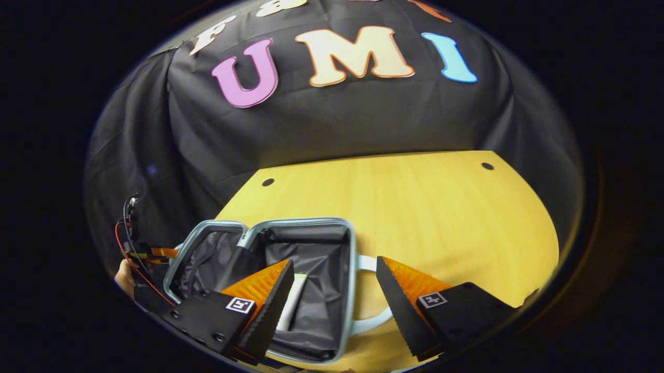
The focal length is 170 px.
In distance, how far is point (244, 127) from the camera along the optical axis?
0.55 m

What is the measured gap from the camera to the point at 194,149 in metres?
0.62

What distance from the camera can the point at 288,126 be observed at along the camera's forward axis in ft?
1.81

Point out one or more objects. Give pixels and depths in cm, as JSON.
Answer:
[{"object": "black cloth wall", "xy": [332, 125], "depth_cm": 54.3}, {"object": "pale wooden table", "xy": [415, 207], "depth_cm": 37.0}]

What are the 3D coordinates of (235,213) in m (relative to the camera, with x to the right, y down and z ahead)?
(-0.354, 0.091, 0.526)

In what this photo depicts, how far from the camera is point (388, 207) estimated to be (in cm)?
39.0

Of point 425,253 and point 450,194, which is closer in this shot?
point 425,253

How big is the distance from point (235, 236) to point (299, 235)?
178mm

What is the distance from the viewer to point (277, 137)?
587mm

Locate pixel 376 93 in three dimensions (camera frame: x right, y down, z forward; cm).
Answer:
(14.9, -36.9, 44.6)

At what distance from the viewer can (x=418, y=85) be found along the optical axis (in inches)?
15.61

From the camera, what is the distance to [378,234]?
0.33 metres

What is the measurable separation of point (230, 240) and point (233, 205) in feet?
0.85

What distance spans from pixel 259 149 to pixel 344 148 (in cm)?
35.6

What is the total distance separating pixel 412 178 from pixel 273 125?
1.755 ft

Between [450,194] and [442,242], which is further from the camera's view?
[450,194]

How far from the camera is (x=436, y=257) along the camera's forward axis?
25.0 centimetres

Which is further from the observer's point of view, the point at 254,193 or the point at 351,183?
the point at 254,193
